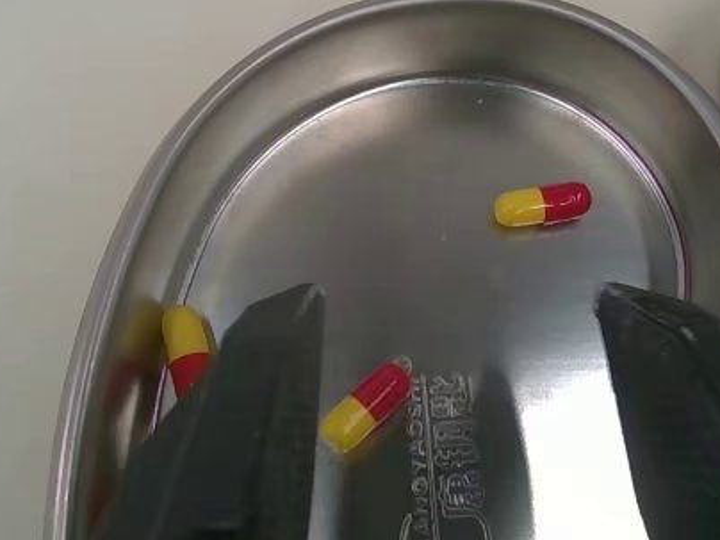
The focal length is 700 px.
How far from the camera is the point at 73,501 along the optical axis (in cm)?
10.9

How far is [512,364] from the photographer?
14.0 cm

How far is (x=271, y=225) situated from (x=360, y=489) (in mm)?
58

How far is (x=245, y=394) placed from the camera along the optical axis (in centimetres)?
6.7

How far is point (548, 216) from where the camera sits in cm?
14.9

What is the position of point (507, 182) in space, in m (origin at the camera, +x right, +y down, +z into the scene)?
(0.033, -0.019, 0.154)

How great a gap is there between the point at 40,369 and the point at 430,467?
7.8 cm

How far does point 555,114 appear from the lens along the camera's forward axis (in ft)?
0.516

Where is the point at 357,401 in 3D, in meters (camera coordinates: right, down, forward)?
(0.000, 0.025, 0.134)

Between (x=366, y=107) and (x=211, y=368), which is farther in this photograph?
(x=366, y=107)

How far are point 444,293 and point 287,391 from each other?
80 millimetres

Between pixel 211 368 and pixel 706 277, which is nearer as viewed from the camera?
pixel 211 368

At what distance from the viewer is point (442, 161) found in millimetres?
157

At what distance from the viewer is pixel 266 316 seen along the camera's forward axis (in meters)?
0.082

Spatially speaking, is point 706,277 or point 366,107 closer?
point 706,277

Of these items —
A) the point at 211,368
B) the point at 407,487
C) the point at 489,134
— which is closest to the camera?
the point at 211,368

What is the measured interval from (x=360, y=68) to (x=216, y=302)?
0.203 feet

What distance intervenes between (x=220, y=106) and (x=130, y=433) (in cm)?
6.9

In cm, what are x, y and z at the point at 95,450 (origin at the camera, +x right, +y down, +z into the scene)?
(-4.2, 2.9, 11.6)

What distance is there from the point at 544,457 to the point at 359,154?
0.248 feet

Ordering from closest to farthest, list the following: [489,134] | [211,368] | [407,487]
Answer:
[211,368] < [407,487] < [489,134]

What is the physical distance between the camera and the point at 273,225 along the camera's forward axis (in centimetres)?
15.3

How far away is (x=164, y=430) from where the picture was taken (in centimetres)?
6.6
